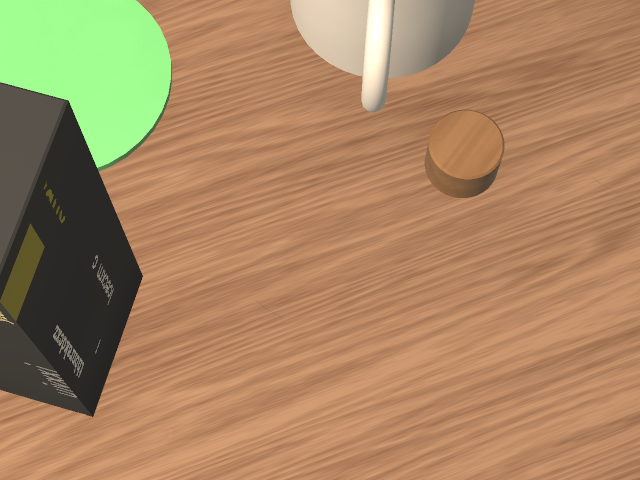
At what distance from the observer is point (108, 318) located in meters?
0.500

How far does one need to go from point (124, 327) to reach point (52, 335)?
10.1 cm

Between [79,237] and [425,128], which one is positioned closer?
[79,237]

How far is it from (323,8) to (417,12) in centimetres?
4.0

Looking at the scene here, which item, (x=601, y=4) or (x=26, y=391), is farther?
(x=601, y=4)

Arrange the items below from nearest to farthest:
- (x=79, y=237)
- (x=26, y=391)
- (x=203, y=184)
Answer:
1. (x=79, y=237)
2. (x=26, y=391)
3. (x=203, y=184)

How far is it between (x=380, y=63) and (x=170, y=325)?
13.9 centimetres

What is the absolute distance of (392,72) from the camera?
22.22 inches

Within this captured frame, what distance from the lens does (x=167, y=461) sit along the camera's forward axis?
0.514m

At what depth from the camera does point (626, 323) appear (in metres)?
0.532

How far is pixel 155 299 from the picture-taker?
53.6cm

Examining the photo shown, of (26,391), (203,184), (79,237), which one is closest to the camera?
(79,237)

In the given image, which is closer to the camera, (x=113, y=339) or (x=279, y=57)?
(x=113, y=339)

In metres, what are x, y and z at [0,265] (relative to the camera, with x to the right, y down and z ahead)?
(-0.089, 0.007, 0.363)

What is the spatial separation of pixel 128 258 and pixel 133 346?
44 mm

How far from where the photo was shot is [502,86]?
568 millimetres

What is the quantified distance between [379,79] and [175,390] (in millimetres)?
149

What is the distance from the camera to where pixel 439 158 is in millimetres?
532

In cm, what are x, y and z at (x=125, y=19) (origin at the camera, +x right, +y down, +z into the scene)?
(-8.6, -9.8, 57.5)

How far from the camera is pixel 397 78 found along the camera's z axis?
0.570 meters

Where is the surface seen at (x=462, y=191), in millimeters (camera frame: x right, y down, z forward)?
(60, -20, 543)

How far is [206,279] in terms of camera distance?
1.768 feet

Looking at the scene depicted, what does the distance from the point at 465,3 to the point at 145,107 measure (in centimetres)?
14.4
